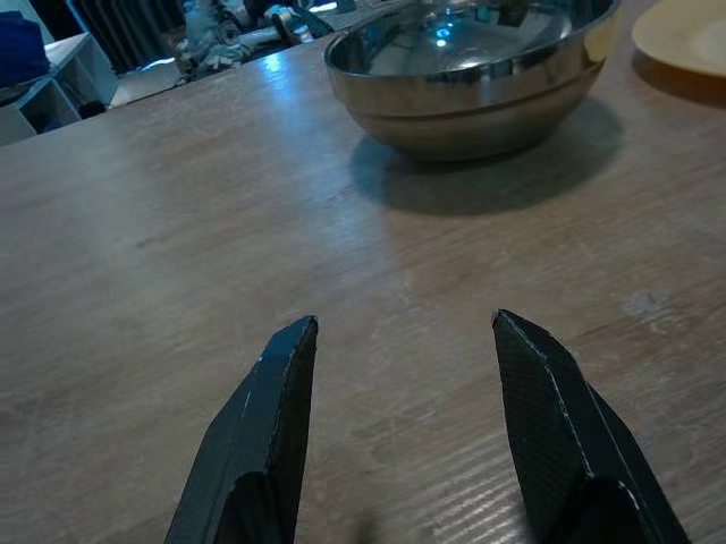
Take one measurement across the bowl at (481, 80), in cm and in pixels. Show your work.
Real size ≈ 13.6 cm
Endpoints: (330, 80), (594, 80)
Size in the image = 594 - 330 = 264 px
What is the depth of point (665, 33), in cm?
31.2
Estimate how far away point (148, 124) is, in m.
0.493
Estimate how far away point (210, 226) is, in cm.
29.3
